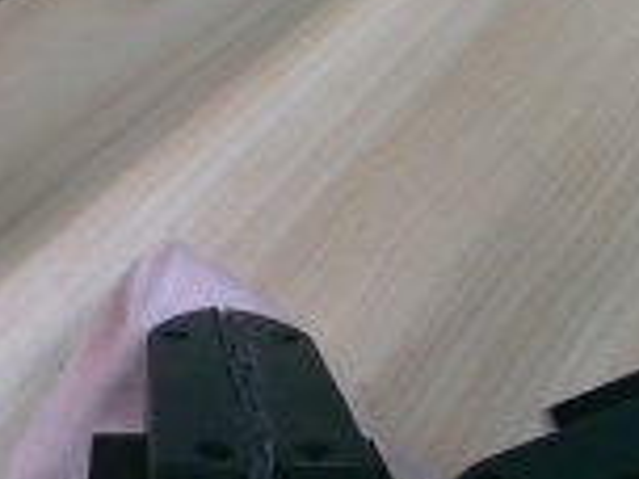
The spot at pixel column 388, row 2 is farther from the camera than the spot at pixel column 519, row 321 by 3.6 cm.
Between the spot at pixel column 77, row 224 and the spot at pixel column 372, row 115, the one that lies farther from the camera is the spot at pixel column 372, row 115.
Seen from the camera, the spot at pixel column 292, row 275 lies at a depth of 15.6 cm.
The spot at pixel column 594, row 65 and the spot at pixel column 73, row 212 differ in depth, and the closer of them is the spot at pixel column 73, row 212.
